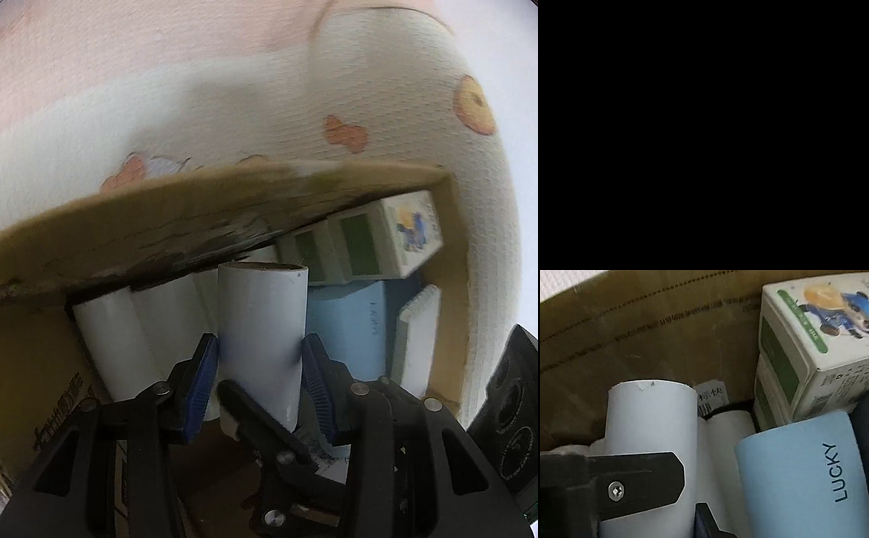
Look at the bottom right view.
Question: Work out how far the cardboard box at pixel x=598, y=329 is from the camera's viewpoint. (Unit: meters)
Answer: 0.110 meters

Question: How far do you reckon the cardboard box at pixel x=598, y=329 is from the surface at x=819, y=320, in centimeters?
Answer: 9.3 centimeters

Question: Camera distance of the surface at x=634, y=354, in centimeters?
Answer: 12.8 centimeters

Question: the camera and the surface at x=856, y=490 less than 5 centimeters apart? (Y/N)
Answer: N

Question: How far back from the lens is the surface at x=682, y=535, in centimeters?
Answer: 9.9 centimeters

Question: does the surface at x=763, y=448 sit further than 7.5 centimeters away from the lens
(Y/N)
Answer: Y

